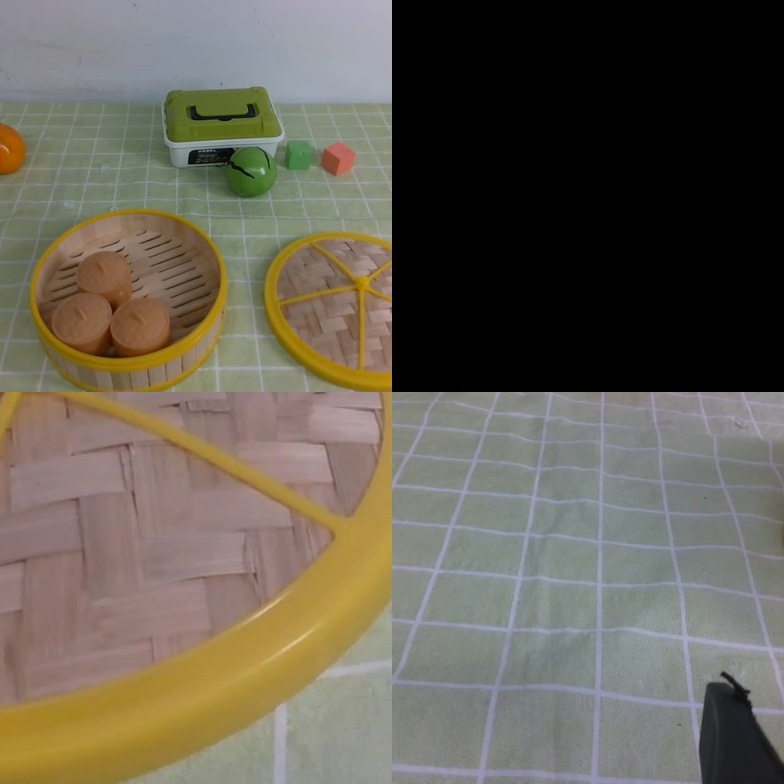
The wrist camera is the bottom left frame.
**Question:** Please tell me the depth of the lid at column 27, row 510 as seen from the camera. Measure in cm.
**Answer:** 29.1

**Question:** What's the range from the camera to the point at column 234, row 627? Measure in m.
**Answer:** 0.267

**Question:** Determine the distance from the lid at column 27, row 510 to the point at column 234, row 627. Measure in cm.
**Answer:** 6.3

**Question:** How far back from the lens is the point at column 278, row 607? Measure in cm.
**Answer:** 26.9

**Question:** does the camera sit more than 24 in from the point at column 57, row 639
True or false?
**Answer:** false

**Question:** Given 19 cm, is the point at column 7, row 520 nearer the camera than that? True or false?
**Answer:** false

